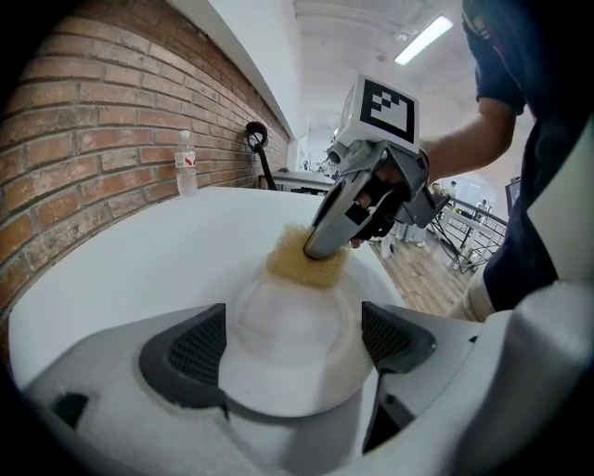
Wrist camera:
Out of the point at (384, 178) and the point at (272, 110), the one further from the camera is the point at (272, 110).
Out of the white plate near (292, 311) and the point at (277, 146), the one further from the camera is the point at (277, 146).
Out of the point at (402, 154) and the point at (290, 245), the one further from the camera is the point at (290, 245).
